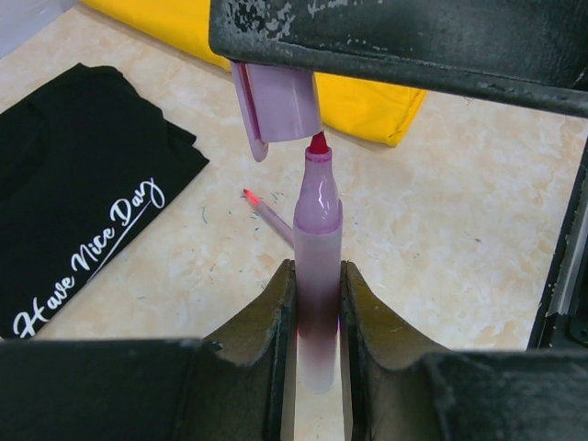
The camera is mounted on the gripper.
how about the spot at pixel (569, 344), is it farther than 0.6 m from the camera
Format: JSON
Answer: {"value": false}
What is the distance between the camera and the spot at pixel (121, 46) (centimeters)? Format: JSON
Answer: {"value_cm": 53.7}
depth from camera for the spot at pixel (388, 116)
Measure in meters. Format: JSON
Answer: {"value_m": 0.481}
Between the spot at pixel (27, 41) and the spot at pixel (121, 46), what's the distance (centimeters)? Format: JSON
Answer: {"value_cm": 11.7}
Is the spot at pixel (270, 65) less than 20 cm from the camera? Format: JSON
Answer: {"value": true}
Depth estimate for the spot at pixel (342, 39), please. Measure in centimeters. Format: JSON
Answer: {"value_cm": 7.6}
